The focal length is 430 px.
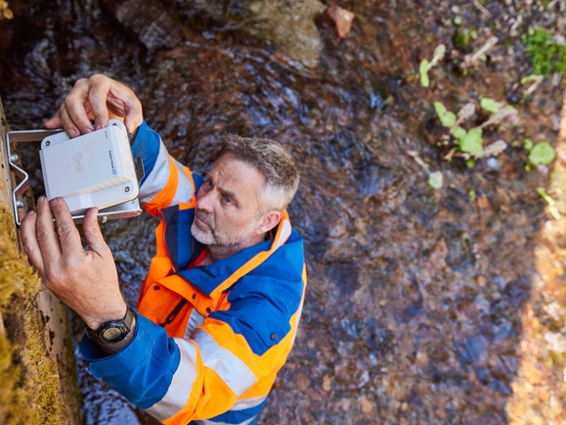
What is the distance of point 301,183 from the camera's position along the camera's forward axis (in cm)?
390

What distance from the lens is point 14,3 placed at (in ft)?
9.24

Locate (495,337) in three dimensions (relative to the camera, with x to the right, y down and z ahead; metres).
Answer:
(1.99, 1.18, 4.24)

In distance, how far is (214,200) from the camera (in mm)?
2573

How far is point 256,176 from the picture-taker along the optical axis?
2589 mm

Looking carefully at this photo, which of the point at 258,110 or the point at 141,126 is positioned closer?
the point at 141,126

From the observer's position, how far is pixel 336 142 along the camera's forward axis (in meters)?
4.12

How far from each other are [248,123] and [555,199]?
363 centimetres

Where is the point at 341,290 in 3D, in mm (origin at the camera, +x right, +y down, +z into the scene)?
(511, 687, 3864)

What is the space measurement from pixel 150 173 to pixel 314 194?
1.82 meters

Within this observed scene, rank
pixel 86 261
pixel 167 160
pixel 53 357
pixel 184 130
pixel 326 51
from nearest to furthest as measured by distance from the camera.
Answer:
pixel 86 261
pixel 53 357
pixel 167 160
pixel 184 130
pixel 326 51

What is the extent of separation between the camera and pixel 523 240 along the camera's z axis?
185 inches

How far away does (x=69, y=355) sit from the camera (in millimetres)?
2615

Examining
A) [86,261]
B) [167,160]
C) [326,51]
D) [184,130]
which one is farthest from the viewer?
[326,51]

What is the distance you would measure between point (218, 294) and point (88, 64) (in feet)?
6.99

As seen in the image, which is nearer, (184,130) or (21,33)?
(21,33)

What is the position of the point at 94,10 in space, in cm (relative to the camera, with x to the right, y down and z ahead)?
(-145, -155, 321)

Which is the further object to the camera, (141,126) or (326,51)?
(326,51)

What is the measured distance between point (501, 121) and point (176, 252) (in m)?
3.89

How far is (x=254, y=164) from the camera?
259 centimetres

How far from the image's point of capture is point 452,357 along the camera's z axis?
4.04 metres

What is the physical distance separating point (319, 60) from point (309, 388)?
2915 mm

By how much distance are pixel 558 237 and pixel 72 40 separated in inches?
203
